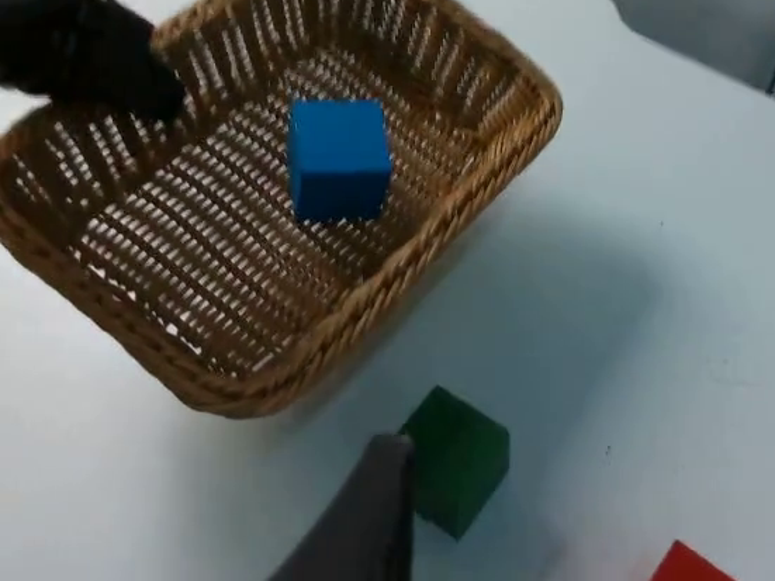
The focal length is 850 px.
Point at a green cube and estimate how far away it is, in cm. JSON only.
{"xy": [460, 462], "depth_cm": 43.9}
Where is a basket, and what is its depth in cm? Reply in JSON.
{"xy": [163, 230], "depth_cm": 49.9}
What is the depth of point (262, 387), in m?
0.395
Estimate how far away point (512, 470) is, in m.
0.489
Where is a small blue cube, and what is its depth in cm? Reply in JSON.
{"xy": [339, 158], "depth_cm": 48.4}
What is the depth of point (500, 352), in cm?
53.5
